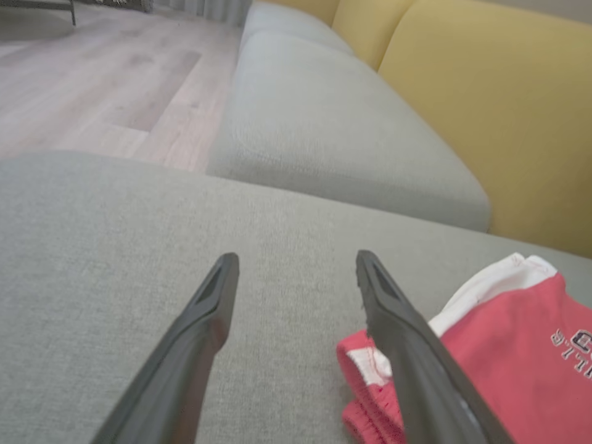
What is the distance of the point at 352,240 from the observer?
30.6 centimetres

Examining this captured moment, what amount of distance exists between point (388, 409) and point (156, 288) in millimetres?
162

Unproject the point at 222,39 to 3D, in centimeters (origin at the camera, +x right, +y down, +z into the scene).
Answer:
(-59.9, -150.1, 250.5)

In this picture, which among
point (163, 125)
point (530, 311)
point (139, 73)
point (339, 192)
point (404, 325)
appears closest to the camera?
point (404, 325)

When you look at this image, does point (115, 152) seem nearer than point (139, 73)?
Yes

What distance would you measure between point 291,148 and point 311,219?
22.4 centimetres

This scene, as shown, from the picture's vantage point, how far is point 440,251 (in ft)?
1.10

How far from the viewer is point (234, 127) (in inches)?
21.68

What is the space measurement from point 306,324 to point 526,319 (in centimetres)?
19.5

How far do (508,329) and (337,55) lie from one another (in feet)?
3.92

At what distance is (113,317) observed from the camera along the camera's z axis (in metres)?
0.18

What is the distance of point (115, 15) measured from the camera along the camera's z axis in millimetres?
2207

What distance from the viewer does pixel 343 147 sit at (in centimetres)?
54.5

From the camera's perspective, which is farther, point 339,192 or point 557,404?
point 339,192

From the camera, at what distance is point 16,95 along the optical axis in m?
1.03

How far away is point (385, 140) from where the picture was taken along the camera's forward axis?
1.984 feet

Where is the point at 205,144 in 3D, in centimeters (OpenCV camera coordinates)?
(-33.5, -28.5, 112.2)

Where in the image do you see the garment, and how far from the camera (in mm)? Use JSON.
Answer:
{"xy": [517, 364], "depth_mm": 204}
